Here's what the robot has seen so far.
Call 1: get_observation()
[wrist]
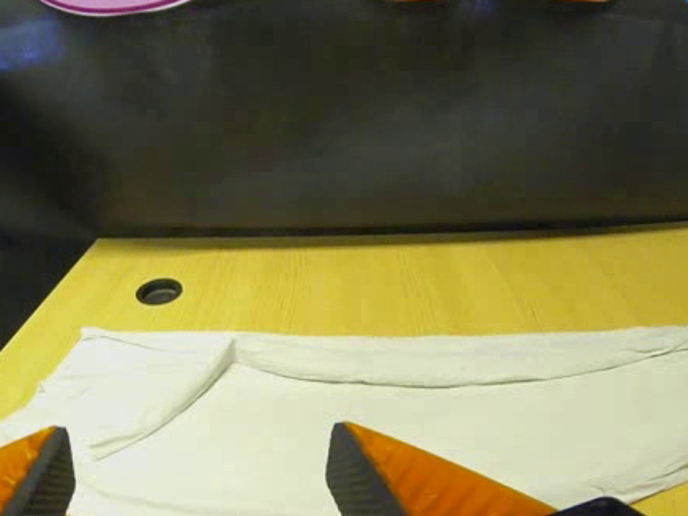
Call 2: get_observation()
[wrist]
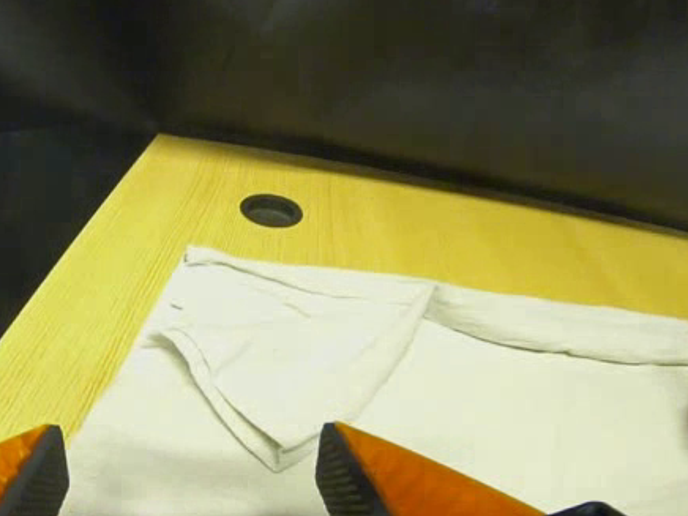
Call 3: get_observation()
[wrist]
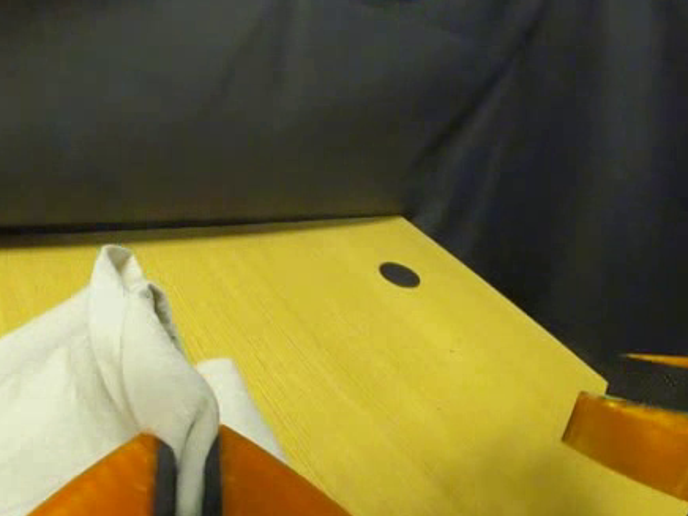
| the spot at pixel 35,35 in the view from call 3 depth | 275 mm |
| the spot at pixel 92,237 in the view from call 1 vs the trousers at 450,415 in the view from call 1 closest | The trousers at 450,415 in the view from call 1 |
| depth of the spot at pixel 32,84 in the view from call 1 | 453 mm |
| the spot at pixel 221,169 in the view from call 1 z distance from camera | 554 mm |
